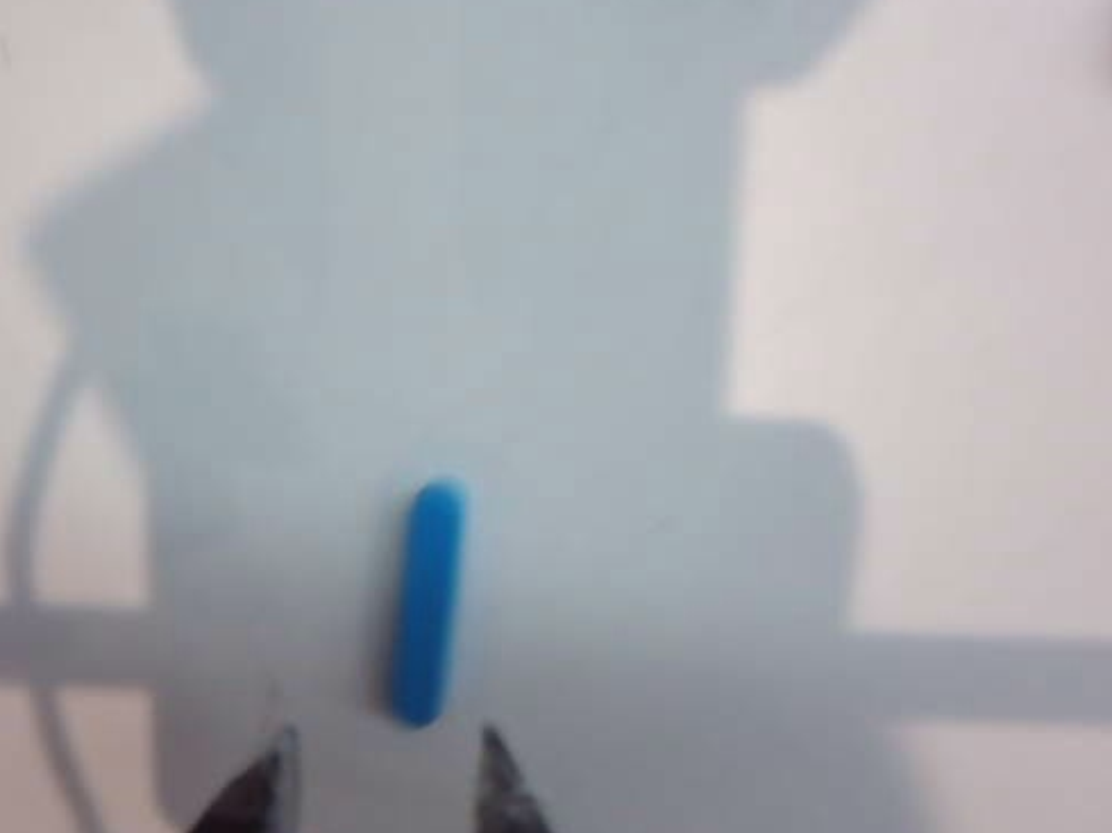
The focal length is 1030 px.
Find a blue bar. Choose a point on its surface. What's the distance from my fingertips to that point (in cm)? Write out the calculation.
Where the fingertips would meet: pixel (381, 750), depth ~ 9.6 cm
Blue bar: pixel (436, 516), depth ~ 13.2 cm
Ahead = object depth - fingertip depth = 13.2 - 9.6 = 3.6 cm
Right of the fingertips ~ 0.4 cm
Down from the fingertips ~ -1.6 cm
Straight-line distance = sqrt(ahead**2 + right**2 + down**2) = sqrt(3.6**2 + 0.4**2 + (-1.6)**2) = 4.0 cm
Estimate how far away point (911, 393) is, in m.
0.127
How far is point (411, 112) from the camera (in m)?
0.124
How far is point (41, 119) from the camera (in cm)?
12.7
